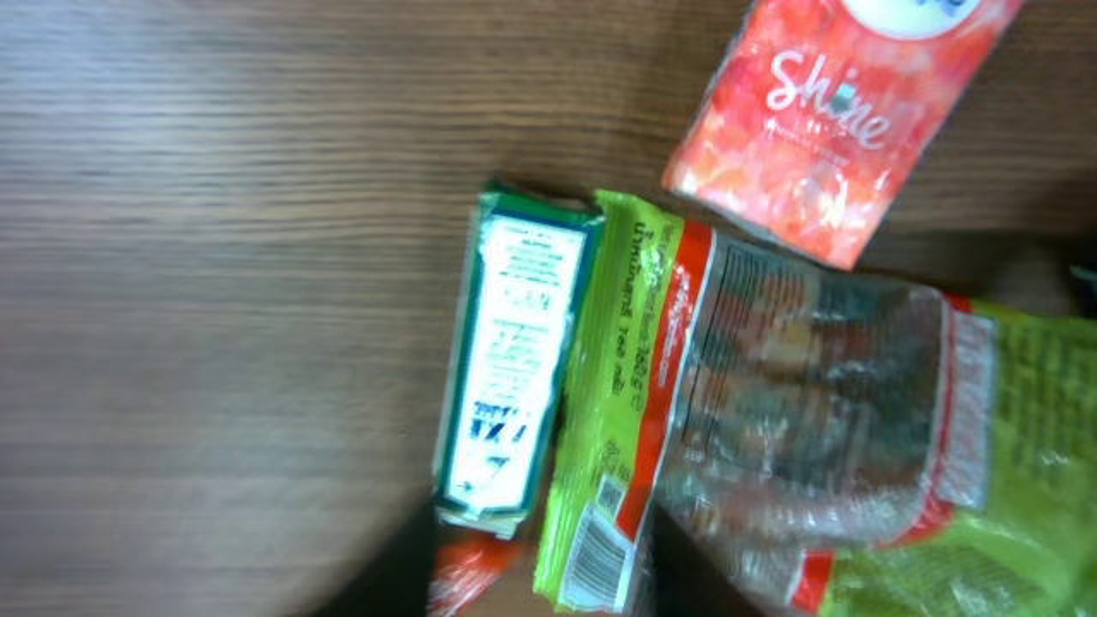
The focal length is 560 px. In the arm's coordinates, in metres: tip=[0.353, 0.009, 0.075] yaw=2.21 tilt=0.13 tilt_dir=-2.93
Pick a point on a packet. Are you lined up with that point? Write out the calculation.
Packet: at (847, 71)
Where the gripper would land: (532, 374)
Gap right in the picture ≈ 0.071 m
Gap up in the picture ≈ 0.076 m
Picture right, in the arm's axes = (cos(yaw), sin(yaw)) = (cos(2.21), sin(2.21)) = (-0.597, 0.803)
Picture up, in the arm's axes = (-sin(yaw), cos(yaw)) = (-0.803, -0.597)
Move = gap right * picture right + gap up * picture up = 0.071 * (-0.597, 0.803) + 0.076 * (-0.803, -0.597) = (-0.103, 0.012) m
Target = tip + move = (0.353, 0.009) + (-0.103, 0.012) = (0.250, 0.021) m
Distance to move = sqrt((-0.103)^2 + 0.012^2) = 0.104 m
Lined up (within 0.02 m)? 0.104 >= 0.02, so no
